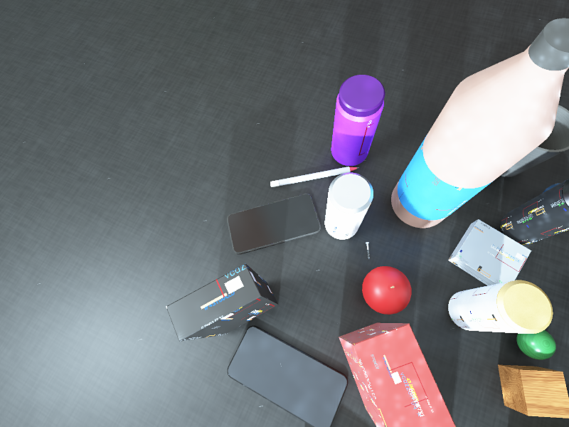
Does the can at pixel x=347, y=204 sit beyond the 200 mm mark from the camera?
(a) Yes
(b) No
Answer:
(a)
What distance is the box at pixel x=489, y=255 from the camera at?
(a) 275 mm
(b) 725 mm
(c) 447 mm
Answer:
(c)
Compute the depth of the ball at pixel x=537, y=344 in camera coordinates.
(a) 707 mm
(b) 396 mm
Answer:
(b)
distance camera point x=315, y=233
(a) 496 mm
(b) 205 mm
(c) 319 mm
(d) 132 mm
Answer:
(a)
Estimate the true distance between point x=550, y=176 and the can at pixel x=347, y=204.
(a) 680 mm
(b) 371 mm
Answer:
(b)
